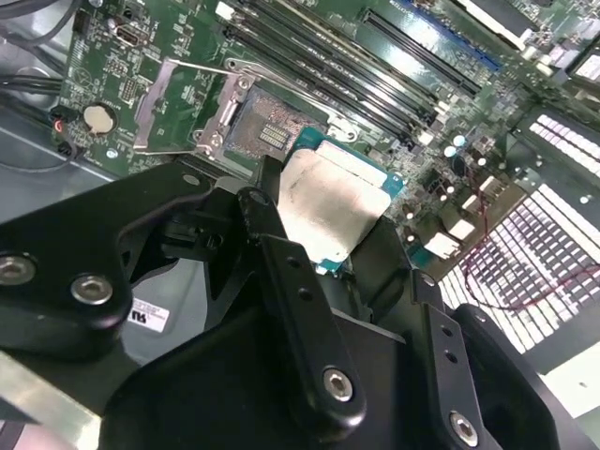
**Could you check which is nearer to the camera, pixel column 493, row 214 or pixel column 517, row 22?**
Pixel column 517, row 22.

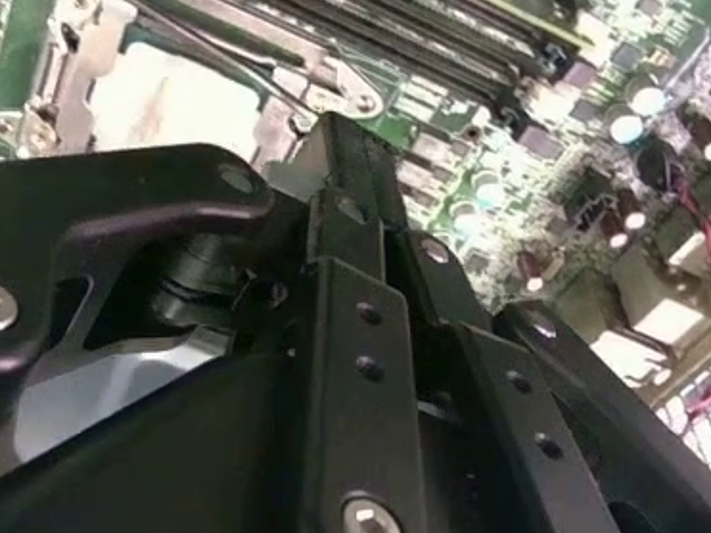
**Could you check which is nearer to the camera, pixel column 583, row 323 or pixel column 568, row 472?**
Pixel column 568, row 472.

